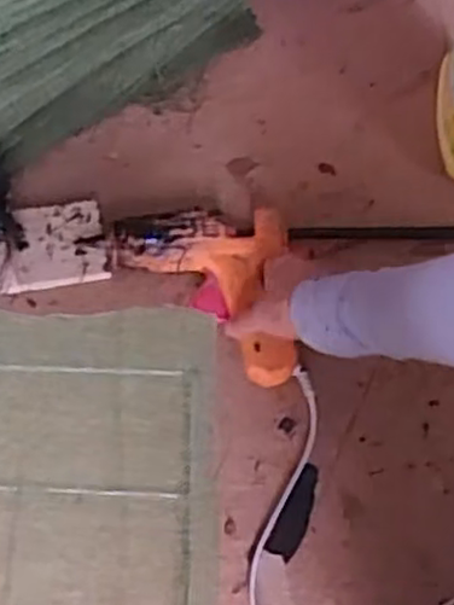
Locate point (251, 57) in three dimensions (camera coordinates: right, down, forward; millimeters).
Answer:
(25, -255, 856)

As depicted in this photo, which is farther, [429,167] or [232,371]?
[429,167]

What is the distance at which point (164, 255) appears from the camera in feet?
2.342

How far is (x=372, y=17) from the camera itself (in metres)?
0.900

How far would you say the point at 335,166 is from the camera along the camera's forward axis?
2.653 feet

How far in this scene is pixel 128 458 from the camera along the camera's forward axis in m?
0.397

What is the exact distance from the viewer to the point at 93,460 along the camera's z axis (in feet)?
1.297

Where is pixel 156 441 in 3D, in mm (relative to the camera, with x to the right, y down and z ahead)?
(-35, 67, 401)

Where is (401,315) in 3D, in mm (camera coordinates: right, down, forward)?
(111, 8, 535)

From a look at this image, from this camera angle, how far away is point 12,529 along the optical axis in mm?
376

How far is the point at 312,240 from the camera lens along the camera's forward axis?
2.489 feet

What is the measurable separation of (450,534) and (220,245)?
0.300m

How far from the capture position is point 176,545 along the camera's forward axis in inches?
15.04

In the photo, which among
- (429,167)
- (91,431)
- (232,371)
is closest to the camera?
(91,431)

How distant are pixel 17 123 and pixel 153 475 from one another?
0.470 m

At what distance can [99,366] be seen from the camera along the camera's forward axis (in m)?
0.418

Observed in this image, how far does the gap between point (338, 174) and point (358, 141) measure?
50mm

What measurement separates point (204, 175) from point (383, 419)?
0.286m

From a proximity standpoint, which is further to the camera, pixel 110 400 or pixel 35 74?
pixel 35 74

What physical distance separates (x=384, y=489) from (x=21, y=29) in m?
0.479

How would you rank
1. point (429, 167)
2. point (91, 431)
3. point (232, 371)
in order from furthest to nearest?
point (429, 167) > point (232, 371) > point (91, 431)

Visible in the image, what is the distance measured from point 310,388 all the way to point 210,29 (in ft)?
1.276

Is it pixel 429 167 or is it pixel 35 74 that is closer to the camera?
pixel 35 74
